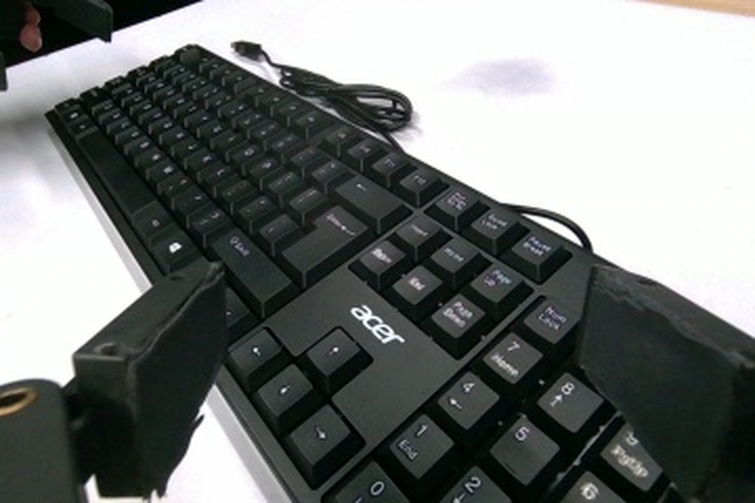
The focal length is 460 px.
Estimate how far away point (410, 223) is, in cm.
18.3
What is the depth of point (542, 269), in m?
0.157
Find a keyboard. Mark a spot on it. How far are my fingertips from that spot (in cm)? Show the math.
Where the fingertips would meet: pixel (392, 278), depth ≈ 11.2 cm
Keyboard: pixel (410, 395), depth ≈ 13.7 cm
Ahead = object depth − fingertip depth = 13.7 − 11.2 = 2.5 cm
Right of the fingertips ≈ 0.7 cm
Down from the fingertips ≈ 3.7 cm
Total distance = √(ahead² + right² + down²) = √(2.5² + 0.7² + 3.7²) = 4.5 cm
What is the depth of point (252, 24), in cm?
44.7
